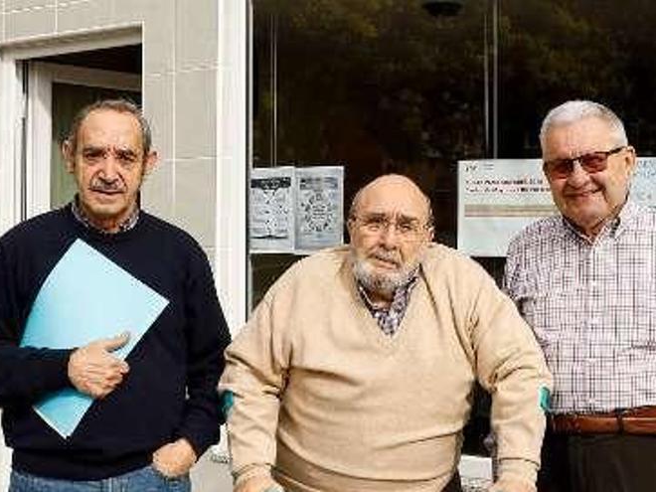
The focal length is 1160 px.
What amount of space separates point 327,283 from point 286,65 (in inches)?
96.4

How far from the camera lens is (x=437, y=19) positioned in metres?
4.73

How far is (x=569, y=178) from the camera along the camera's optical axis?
2.95 m

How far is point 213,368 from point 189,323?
143 millimetres

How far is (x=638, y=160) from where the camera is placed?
4220 millimetres

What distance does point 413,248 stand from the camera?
9.26 ft

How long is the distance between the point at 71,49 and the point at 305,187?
5.00ft

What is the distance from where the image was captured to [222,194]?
16.7 ft

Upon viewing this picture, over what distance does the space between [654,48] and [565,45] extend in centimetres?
36

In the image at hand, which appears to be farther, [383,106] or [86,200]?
[383,106]

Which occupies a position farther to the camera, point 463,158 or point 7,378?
point 463,158

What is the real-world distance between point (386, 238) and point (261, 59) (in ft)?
8.46

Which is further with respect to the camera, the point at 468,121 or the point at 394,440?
the point at 468,121

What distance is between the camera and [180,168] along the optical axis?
5.20 meters

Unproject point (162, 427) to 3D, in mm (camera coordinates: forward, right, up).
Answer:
(2919, -416, -458)

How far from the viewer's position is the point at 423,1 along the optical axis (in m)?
4.78

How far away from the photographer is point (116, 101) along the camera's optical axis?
117 inches

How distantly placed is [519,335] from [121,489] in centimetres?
105

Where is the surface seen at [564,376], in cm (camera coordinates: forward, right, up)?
(297, 61, -34)

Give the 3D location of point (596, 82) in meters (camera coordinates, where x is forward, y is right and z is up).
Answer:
(4.33, 1.01, 0.61)

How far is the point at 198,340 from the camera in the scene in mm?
3013
